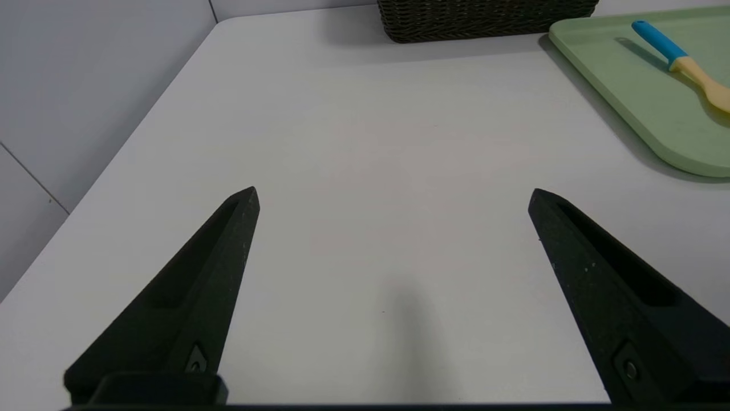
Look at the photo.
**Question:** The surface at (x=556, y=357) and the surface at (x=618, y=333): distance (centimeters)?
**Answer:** 10.8 cm

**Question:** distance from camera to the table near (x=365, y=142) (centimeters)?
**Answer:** 30.4 cm

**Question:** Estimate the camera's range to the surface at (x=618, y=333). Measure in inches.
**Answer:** 3.1 in

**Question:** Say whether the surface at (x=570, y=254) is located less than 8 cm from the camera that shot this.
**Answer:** no

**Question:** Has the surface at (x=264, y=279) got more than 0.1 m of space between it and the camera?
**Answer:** yes

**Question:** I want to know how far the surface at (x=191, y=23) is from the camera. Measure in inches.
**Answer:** 19.6 in

